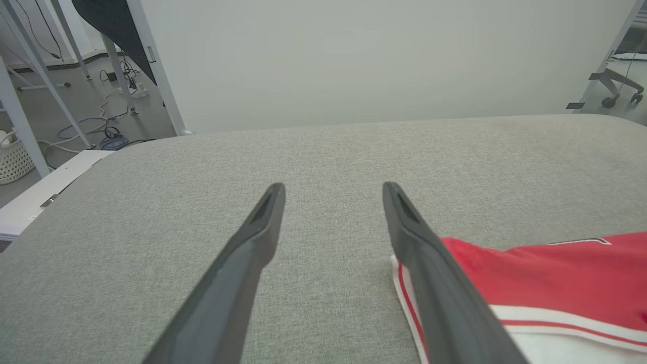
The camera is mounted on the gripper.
farther from viewpoint the garment located at x=556, y=273 vs the surface at x=103, y=238	the surface at x=103, y=238
the surface at x=515, y=141 depth value	374 millimetres
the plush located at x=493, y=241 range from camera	not in view
